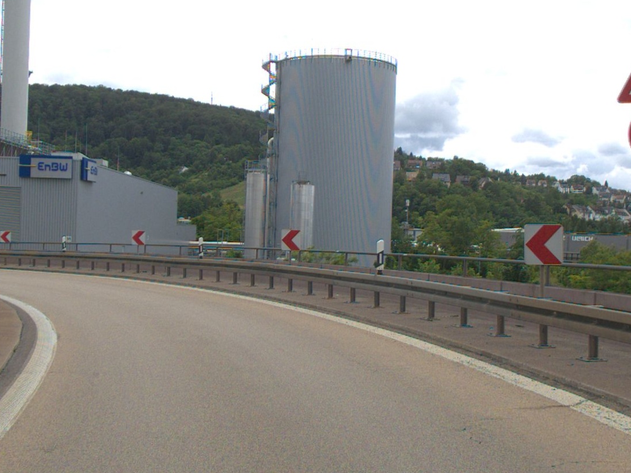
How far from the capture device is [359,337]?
14082 mm

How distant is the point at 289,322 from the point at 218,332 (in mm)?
1896

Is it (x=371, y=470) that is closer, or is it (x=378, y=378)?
(x=371, y=470)

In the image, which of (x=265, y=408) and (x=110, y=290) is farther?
(x=110, y=290)

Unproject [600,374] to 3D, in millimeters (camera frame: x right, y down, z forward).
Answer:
(2963, 1370, 9725)

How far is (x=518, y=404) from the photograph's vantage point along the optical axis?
8496 millimetres

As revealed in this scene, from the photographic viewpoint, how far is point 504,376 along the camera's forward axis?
10.2 metres

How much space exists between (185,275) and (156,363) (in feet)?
71.1

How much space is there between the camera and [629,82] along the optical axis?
9.84 m

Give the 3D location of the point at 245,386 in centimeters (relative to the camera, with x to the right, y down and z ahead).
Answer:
(-74, 150, 967)

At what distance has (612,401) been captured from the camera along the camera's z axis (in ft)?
28.1

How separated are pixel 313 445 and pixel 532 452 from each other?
5.26 feet

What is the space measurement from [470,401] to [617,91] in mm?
3620

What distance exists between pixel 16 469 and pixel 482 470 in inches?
125

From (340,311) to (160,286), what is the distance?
11260 mm

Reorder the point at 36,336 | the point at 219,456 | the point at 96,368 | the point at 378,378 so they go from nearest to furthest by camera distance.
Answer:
the point at 219,456, the point at 378,378, the point at 96,368, the point at 36,336

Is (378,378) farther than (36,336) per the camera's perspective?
No

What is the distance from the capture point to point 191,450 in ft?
22.4

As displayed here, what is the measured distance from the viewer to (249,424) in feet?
25.5

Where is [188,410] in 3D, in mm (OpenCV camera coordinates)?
(-1160, 1517, 8415)

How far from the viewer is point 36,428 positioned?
762 cm

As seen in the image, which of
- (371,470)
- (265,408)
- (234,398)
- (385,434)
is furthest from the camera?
(234,398)

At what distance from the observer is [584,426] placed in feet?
24.7
